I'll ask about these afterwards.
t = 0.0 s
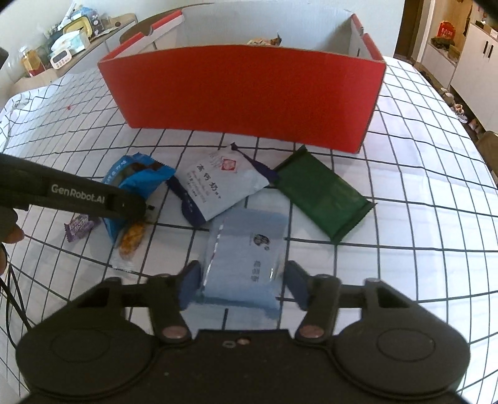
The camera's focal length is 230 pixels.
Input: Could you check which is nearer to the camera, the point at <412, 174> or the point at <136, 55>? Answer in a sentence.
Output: Of the point at <412, 174> and the point at <136, 55>, the lower depth value goes to the point at <136, 55>.
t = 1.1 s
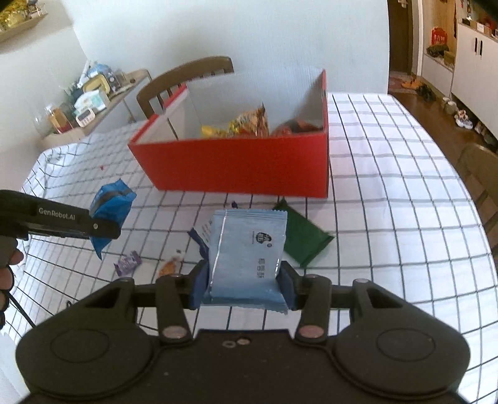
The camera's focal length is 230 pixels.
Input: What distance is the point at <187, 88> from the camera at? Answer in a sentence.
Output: The camera sees the point at <187, 88> at a depth of 0.420 metres.
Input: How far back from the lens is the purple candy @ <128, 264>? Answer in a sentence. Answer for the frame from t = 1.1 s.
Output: The camera sees the purple candy @ <128, 264> at a depth of 0.297 metres.
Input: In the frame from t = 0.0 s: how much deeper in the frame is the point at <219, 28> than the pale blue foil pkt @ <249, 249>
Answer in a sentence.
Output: From the viewpoint, the point at <219, 28> is farther than the pale blue foil pkt @ <249, 249> by approximately 0.142 metres.
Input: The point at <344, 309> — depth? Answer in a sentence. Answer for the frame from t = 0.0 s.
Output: The photo places the point at <344, 309> at a depth of 0.145 metres.
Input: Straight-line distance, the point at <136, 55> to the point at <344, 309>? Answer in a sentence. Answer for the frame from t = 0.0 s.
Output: The distance from the point at <136, 55> to the point at <344, 309> is 0.275 metres.
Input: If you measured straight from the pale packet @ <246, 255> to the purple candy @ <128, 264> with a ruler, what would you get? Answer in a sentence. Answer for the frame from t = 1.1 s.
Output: The pale packet @ <246, 255> and the purple candy @ <128, 264> are 0.234 metres apart.
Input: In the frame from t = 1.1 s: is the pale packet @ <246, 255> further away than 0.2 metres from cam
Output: no
